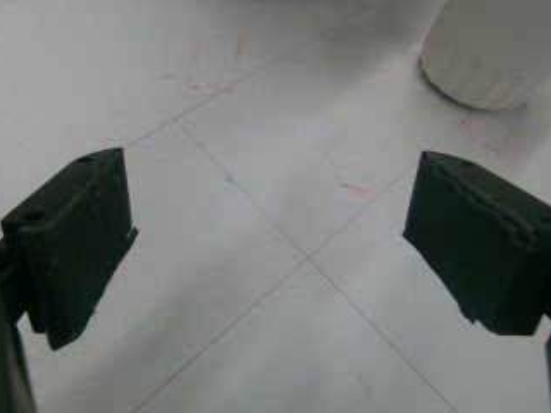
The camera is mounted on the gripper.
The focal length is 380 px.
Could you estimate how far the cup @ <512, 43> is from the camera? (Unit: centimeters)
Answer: About 17.0 cm
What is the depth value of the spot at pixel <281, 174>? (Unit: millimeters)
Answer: About 174 mm
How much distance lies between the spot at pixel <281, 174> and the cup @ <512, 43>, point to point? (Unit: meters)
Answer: About 0.115 m
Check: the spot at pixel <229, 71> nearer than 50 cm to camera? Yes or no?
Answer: Yes
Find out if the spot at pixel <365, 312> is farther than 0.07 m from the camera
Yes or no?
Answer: Yes
